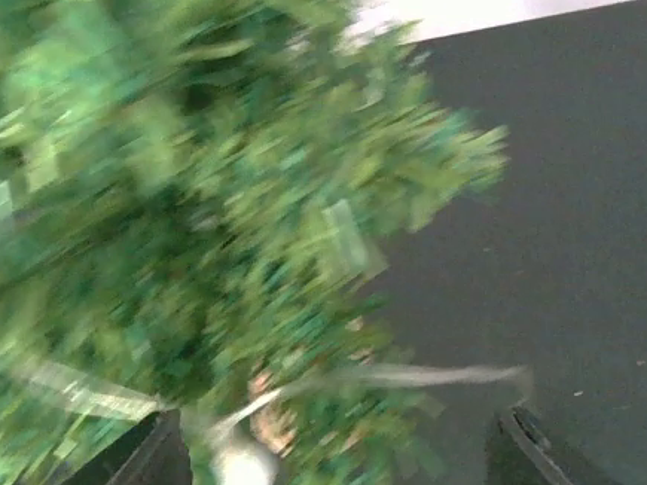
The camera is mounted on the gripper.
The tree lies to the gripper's left.
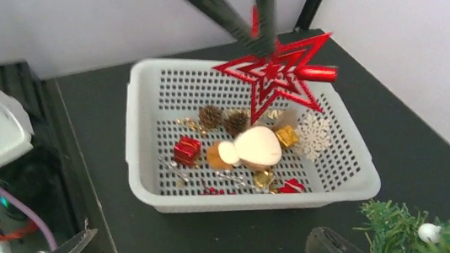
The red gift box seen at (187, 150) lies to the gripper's left.
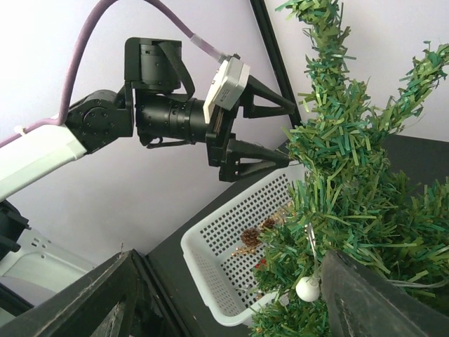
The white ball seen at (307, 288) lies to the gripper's right.
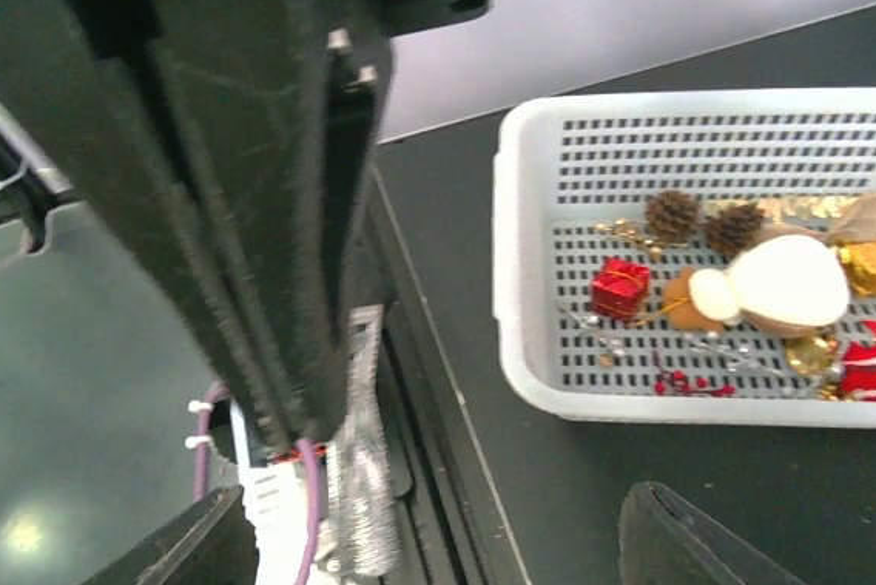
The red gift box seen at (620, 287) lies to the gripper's right.
